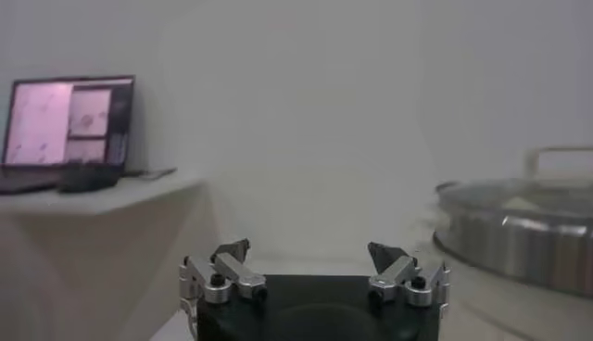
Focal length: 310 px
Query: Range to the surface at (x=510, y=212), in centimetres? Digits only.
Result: 31.2
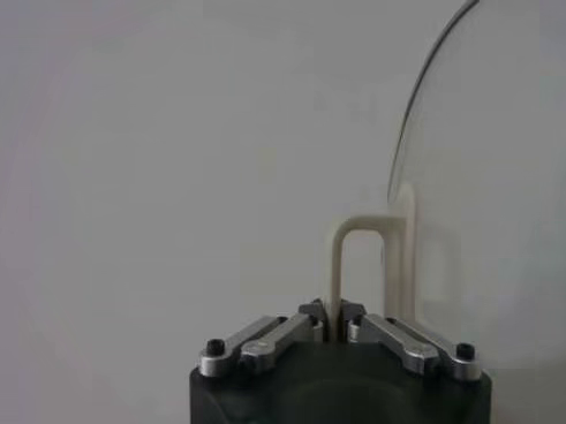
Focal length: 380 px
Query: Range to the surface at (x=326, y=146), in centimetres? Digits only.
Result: 58.9
